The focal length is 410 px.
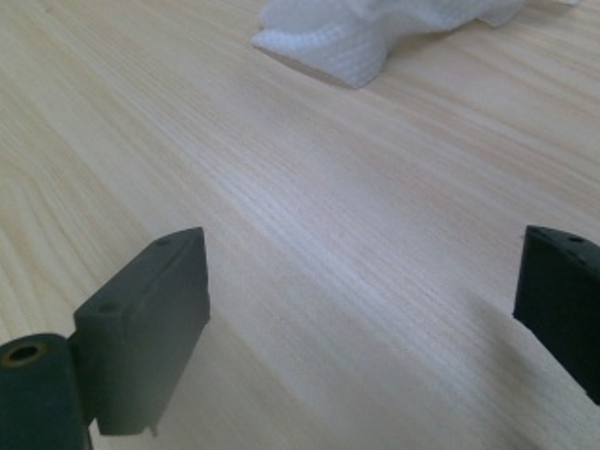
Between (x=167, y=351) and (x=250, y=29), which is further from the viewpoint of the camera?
(x=250, y=29)

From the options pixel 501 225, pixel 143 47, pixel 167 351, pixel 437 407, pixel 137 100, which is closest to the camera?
pixel 167 351

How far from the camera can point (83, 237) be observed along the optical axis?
0.517 feet

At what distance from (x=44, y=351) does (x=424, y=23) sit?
173 mm

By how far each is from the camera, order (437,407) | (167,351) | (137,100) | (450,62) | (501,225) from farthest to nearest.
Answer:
1. (137,100)
2. (450,62)
3. (501,225)
4. (437,407)
5. (167,351)

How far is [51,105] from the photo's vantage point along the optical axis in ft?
0.664

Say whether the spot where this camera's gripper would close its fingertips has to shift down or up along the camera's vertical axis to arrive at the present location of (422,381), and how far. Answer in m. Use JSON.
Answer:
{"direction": "down", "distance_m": 0.036}

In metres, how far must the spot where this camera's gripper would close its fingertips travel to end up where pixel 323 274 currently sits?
0.023

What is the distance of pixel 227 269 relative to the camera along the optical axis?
0.454 feet

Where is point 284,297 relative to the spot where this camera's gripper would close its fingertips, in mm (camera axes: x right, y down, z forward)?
(-21, 16, 18)

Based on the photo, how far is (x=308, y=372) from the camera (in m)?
0.117

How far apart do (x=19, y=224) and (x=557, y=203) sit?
0.198m

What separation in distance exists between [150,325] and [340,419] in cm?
6.3

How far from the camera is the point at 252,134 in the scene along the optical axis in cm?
16.8

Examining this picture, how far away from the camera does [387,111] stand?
160 mm

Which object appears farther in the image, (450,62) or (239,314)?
(450,62)

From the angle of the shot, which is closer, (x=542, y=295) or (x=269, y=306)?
(x=542, y=295)

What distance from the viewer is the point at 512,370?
0.106 m

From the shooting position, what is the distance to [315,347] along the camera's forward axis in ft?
0.392

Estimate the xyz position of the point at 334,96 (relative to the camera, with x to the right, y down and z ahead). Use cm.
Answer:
(1.5, -5.4, 17.0)

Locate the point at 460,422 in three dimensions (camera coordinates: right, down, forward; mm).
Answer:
(42, 51, 102)

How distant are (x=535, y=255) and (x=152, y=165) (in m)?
0.143

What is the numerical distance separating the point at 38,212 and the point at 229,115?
86mm

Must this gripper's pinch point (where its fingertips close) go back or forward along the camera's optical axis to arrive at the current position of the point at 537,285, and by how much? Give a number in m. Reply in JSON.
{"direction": "back", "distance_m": 0.026}

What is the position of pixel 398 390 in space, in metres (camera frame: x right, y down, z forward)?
(0.027, 0.045, 0.109)

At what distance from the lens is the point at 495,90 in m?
0.155
